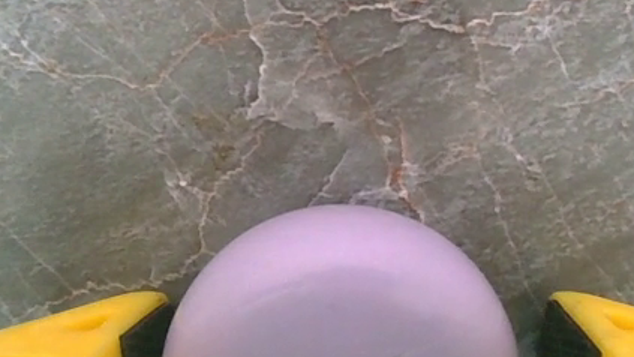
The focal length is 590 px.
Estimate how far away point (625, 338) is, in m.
0.073
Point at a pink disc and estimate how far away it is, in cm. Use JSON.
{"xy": [342, 336], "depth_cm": 7.3}
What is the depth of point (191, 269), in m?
0.092
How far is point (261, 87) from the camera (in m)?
0.088
